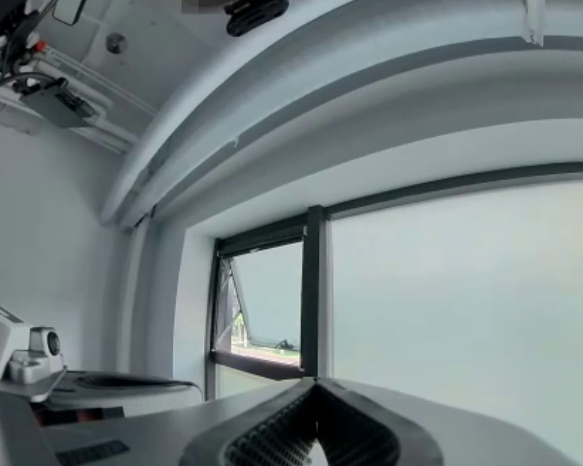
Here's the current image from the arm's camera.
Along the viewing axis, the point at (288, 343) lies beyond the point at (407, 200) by 37cm.
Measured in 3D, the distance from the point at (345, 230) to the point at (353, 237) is 6cm.
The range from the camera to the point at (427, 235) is 82cm.
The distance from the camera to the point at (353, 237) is 103cm.
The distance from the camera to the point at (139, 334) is 153cm.
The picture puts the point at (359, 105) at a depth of 80cm.
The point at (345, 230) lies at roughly 107cm from the camera.
